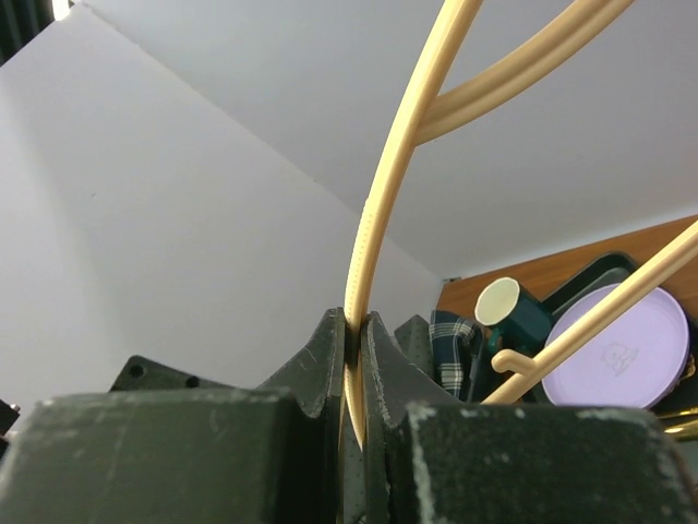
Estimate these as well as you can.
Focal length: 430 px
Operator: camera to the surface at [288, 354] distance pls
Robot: 825 millimeters.
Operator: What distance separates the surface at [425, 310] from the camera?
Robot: 1015 millimeters.
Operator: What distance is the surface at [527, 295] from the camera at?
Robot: 636 millimeters.
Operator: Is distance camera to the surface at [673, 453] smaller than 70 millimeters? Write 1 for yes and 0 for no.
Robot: 1
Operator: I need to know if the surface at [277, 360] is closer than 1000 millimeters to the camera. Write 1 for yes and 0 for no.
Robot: 1
